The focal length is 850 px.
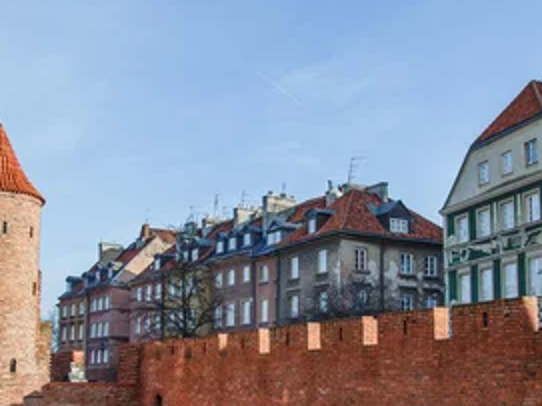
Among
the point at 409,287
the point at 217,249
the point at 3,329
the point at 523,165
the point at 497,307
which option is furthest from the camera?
the point at 217,249

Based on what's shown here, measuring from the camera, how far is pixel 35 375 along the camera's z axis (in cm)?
2275

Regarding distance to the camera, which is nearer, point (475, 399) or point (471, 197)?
point (475, 399)

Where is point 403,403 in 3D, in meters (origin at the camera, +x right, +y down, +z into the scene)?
(2.28, 3.46, 14.47)

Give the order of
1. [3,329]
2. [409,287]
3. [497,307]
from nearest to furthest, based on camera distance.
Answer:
[497,307] → [3,329] → [409,287]

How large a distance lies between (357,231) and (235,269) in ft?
29.4

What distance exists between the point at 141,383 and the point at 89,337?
112ft

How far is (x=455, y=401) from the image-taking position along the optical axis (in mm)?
13379

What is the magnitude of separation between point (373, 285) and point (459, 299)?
7.14 m

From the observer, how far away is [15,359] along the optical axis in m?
22.4

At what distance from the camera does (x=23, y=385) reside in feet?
73.4

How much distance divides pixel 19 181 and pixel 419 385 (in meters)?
13.9

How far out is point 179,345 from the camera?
2278 centimetres

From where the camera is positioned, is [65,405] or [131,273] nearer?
[65,405]

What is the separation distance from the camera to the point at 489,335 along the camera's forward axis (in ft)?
42.7

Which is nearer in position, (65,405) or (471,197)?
(65,405)

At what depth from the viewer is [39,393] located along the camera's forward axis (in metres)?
22.8

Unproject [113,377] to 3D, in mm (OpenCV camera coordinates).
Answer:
(-7187, 7916, 38208)

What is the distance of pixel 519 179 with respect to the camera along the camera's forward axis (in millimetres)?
27713

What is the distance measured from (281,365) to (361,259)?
19.7 m

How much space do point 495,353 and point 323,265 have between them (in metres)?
25.1

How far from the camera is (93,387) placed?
23.8m

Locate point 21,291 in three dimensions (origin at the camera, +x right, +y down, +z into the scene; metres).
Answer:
(-6.78, 2.40, 22.98)
